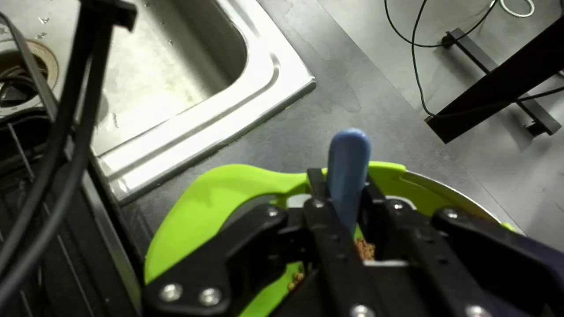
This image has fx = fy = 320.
The blue-handled utensil @ (350,171) has a depth from the camera of 0.148 m.
From where the picture was taken, pixel (468,55) is about 1.453 m away.
Of pixel (380,178) and pixel (172,290), the one with the larger depth is pixel (380,178).
The 3D distance between the blue-handled utensil @ (350,171) and pixel (284,32) comes to 0.219 m.
Seen from the camera, pixel (243,100) lies at a depth of 0.285 m.
The range from the camera to pixel (284,32) is 0.321 m.
Pixel (125,269) is at a depth of 0.192 m.
As the crow flies, pixel (380,178) to pixel (243,100) is 0.138 m.
